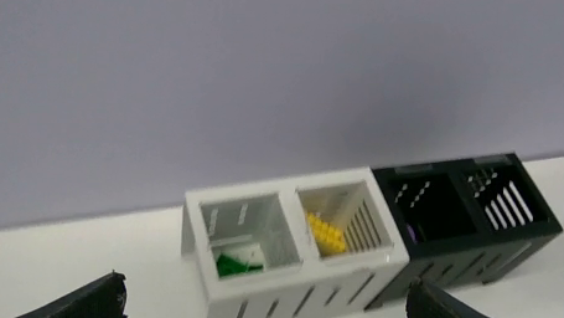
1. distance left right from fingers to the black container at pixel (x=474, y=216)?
19.5 centimetres to the right
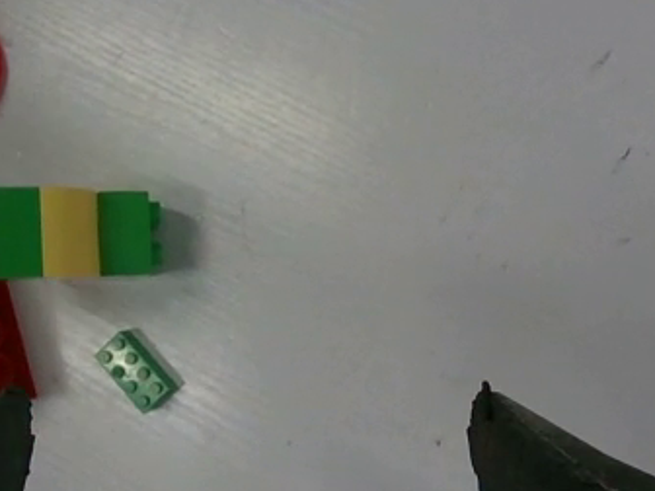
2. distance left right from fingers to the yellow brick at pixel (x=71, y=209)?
6.8 centimetres to the left
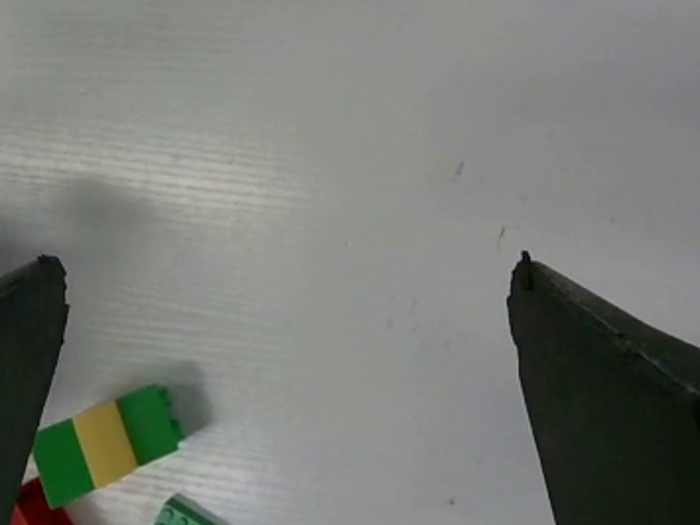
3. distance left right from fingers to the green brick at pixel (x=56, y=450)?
10.1 centimetres to the left
